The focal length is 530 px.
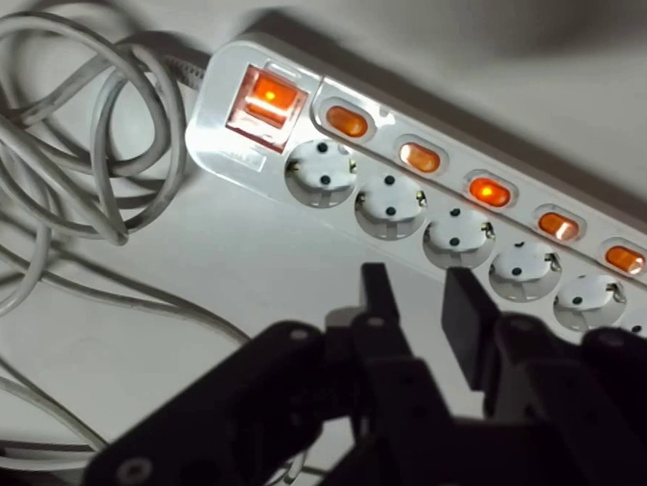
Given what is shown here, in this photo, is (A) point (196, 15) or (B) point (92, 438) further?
(B) point (92, 438)

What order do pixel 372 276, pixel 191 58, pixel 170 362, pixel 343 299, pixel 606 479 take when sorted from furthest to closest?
1. pixel 170 362
2. pixel 343 299
3. pixel 191 58
4. pixel 372 276
5. pixel 606 479

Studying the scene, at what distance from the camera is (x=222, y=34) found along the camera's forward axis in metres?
0.295

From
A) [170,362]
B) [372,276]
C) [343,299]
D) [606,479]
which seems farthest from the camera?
[170,362]

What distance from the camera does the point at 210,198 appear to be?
34.2cm

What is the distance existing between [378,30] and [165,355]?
0.276m

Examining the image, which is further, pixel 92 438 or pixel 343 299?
pixel 92 438

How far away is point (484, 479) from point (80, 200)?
275 millimetres

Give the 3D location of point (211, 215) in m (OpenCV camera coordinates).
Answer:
(-0.073, -0.018, 0.347)

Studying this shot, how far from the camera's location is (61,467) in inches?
17.94

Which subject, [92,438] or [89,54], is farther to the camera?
[92,438]

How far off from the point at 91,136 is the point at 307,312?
179 millimetres

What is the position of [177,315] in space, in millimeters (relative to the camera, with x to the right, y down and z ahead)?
(-102, 51, 373)

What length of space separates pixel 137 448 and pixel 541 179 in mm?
257

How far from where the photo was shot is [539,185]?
10.96 inches

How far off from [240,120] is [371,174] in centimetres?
7.4

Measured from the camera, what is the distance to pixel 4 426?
0.461 meters

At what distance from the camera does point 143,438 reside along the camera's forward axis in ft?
0.289

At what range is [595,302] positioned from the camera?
12.53 inches

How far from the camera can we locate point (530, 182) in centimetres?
27.9

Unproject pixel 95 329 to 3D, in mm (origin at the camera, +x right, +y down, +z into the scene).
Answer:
(-171, 65, 401)

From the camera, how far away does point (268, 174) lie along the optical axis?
28.7cm

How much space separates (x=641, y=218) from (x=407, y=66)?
16.6cm
